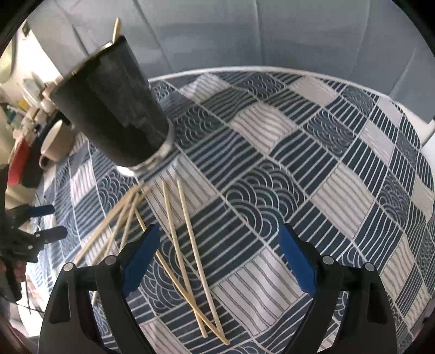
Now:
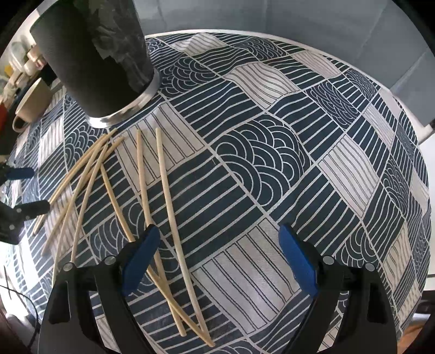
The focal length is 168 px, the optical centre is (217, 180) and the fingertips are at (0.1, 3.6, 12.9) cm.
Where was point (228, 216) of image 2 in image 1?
[237, 248]
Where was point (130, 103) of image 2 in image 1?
[152, 155]
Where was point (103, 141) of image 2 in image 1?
[135, 190]
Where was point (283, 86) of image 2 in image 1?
[281, 126]
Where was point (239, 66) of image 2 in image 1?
[242, 110]
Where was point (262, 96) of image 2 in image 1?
[262, 140]
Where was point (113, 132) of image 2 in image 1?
[142, 183]
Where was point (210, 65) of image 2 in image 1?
[215, 112]
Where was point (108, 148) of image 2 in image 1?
[140, 196]
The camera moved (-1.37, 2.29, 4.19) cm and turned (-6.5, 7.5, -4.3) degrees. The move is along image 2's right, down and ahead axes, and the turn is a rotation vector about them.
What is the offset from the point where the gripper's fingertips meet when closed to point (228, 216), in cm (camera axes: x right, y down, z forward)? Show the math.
Match in image 1: (237, 248)
Lens distortion: too large to triangulate
Depth ≈ 12.5 cm
Right of the camera = (x − centre x) × depth ÷ focal length = (228 − 217) × 12.5 ÷ 168 = 0.8 cm
Down from the camera = (y − centre y) × depth ÷ focal length = (216 − 180) × 12.5 ÷ 168 = 2.7 cm
From the fingertips = (right, down, depth) − fingertips = (0.8, 2.7, 12.5) − (0.1, 3.6, 12.9) = (0.7, -0.9, -0.4) cm
Between the fingers? maybe
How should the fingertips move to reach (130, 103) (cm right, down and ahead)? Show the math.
Match in image 1: (152, 155)
Lens distortion: too large to triangulate
Depth ≈ 15.4 cm
Right of the camera ≈ -9.7 cm
Down from the camera ≈ -8.6 cm
From the fingertips = (right, down, depth) − fingertips = (-9.7, -8.6, 15.4) − (0.1, 3.6, 12.9) = (-9.8, -12.2, 2.5) cm
Between the fingers? no
